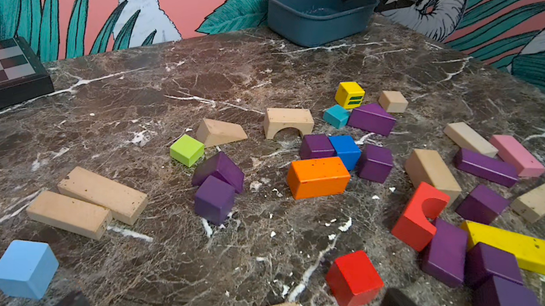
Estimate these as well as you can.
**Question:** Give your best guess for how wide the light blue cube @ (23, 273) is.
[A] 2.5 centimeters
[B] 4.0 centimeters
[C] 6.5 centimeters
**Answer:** [B]

